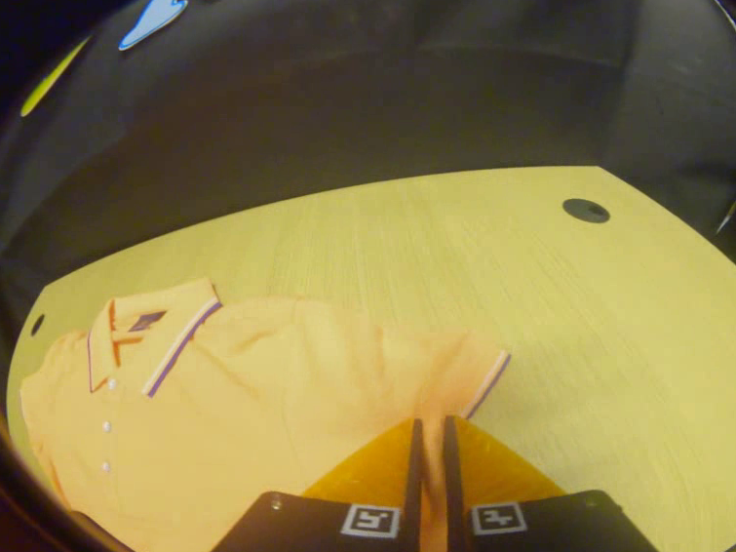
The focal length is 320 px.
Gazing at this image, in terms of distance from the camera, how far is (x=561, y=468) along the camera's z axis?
0.095m

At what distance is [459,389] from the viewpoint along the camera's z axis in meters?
0.142

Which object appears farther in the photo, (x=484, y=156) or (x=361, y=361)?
(x=484, y=156)

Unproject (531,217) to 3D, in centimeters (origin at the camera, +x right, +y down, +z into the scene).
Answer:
(14.6, -6.3, 25.1)

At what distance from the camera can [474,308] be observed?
182 millimetres

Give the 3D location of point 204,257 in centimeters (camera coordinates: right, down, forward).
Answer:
(-17.2, -2.3, 29.2)

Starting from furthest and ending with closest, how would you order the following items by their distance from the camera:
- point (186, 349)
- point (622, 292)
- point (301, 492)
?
point (186, 349) → point (622, 292) → point (301, 492)

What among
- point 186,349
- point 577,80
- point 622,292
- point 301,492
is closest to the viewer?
point 301,492

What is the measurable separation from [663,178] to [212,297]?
0.595 metres

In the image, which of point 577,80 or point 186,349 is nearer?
point 186,349

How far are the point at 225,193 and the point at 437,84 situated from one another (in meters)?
0.281

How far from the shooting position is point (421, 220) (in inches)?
10.70

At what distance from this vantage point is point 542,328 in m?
0.159

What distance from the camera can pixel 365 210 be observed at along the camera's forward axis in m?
0.304

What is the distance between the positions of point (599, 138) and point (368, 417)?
470 mm

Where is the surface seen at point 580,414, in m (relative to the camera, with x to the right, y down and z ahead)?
(0.101, 0.078, 0.113)

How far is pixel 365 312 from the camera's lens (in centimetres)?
19.7

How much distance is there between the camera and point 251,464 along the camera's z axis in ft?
0.431

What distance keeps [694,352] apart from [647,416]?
2.84 inches

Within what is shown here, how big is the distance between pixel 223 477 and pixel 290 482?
0.044 m

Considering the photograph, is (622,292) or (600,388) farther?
(622,292)

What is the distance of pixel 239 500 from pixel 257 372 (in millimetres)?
93

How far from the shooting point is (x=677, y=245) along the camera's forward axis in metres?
0.187
